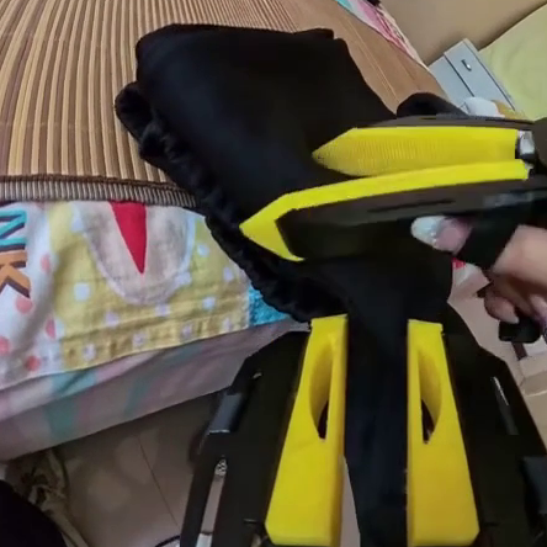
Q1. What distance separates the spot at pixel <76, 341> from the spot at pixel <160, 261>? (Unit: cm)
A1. roughly 7.5 centimetres

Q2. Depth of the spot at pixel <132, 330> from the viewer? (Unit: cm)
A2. 22.9 centimetres.

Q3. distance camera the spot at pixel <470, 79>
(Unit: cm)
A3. I'd estimate 190.7 centimetres.

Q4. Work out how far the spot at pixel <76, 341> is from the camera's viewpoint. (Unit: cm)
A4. About 20.5 centimetres from the camera.

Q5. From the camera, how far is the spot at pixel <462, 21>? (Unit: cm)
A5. 176.1 centimetres from the camera.

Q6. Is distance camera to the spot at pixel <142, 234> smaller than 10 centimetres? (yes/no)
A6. No.

